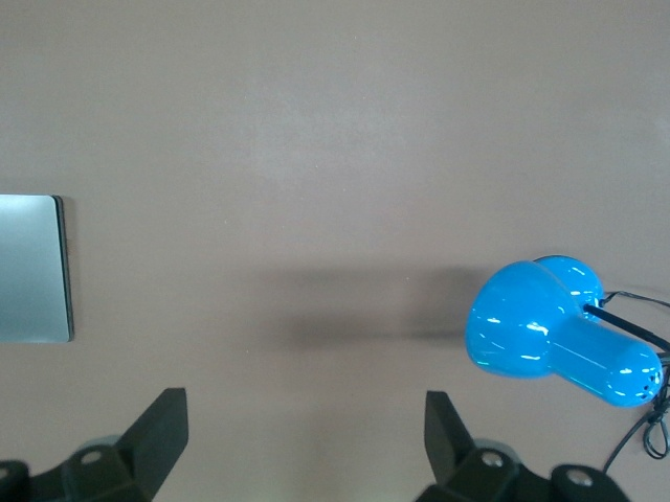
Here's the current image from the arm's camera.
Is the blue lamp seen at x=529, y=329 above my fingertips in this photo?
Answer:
yes
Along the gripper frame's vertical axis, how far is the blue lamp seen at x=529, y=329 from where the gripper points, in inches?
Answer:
down: 1.1
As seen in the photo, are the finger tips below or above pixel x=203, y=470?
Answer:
above
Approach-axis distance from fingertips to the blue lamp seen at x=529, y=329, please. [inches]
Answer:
6.9
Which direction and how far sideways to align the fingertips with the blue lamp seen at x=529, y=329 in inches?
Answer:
right: 6.9
